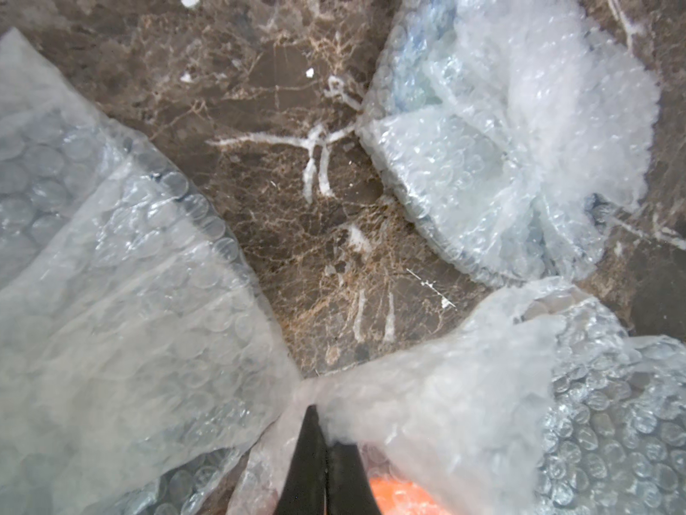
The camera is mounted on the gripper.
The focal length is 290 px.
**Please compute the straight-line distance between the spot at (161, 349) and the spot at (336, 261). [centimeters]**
7.9

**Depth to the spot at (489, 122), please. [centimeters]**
13.6

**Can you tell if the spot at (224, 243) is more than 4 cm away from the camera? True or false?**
true

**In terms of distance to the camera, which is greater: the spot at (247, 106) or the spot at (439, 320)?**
spot at (439, 320)

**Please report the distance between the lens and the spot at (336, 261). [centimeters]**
13.9

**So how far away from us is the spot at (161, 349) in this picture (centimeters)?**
8.9

